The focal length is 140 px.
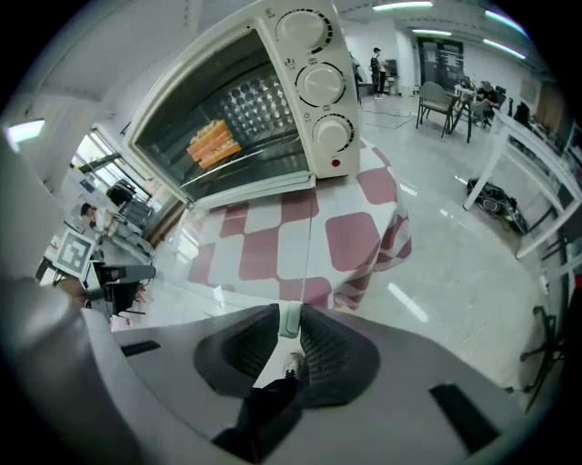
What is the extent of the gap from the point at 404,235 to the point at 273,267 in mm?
280

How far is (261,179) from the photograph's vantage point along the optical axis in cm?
24.6

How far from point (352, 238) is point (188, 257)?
1.080ft

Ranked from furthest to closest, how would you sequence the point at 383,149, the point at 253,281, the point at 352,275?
the point at 383,149 → the point at 253,281 → the point at 352,275

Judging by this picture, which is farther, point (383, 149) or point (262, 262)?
point (383, 149)

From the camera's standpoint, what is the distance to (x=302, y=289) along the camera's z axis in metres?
0.161

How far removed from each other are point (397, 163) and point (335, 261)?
5.452ft

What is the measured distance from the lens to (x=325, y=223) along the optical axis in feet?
0.642

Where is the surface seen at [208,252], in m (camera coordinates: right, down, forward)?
(-0.166, 0.033, 0.248)

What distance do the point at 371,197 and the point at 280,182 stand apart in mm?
152

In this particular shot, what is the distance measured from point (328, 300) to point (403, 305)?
75.6cm

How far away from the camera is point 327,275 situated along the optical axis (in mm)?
159

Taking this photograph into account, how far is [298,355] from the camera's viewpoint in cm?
63.4

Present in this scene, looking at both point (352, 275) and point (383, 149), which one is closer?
point (352, 275)

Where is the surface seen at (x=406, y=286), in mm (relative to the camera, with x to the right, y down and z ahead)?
(655, 285, 614)

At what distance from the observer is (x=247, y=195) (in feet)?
0.819

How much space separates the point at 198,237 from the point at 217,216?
0.068 meters

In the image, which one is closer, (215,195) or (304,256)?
(304,256)

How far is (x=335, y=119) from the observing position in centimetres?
12.9

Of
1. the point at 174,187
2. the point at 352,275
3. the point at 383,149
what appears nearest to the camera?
the point at 352,275

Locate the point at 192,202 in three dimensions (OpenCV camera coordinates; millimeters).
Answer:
(-265, -90, 313)

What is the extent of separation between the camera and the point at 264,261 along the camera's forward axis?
198 millimetres

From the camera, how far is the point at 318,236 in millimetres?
189
